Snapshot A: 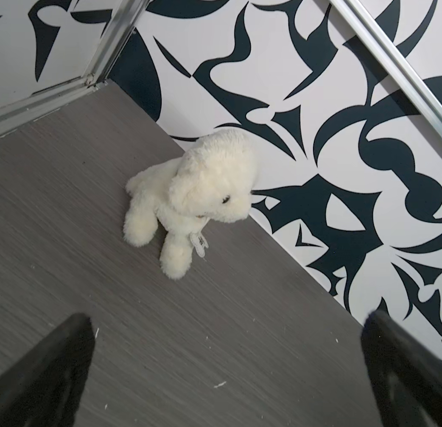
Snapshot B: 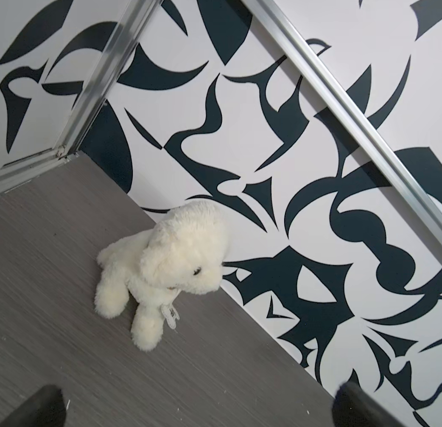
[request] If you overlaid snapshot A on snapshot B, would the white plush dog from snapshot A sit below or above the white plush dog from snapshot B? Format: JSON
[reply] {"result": "above"}
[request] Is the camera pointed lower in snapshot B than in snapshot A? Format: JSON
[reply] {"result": "no"}
